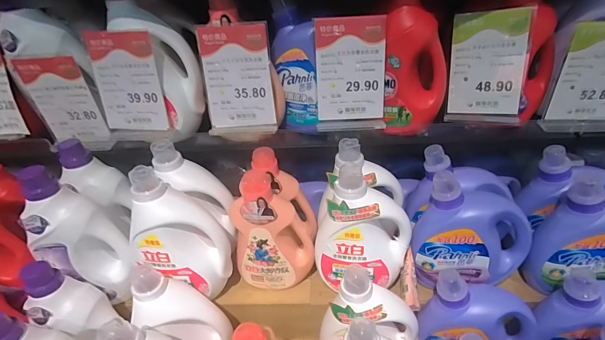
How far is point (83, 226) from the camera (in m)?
0.676
